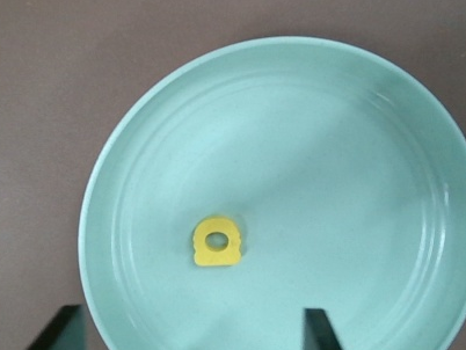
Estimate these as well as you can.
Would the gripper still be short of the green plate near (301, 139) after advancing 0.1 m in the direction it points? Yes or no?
no
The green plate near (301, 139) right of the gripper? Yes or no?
yes
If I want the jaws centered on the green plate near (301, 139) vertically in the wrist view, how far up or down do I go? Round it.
up: 0.06 m
